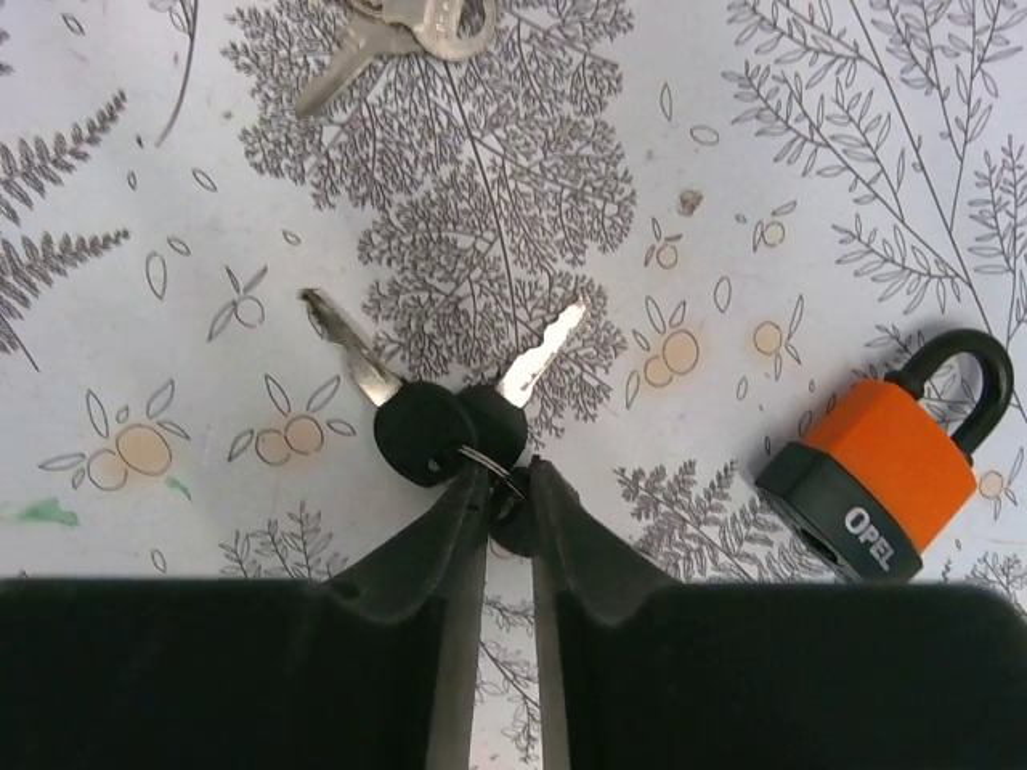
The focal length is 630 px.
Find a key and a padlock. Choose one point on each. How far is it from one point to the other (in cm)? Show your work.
Key: at (422, 424), depth ≈ 14.9 cm
Padlock: at (875, 480), depth ≈ 15.3 cm
Offset across the image ≈ 11.1 cm
Depth offset = 15.3 − 14.9 = 0.4 cm
Straight-line distance = √(offset across the image² + depth offset²) = √(11.1² + 0.4²) = 11.1 cm
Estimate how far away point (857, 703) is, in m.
0.030
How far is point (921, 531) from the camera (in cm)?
15.9
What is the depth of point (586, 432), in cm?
16.2
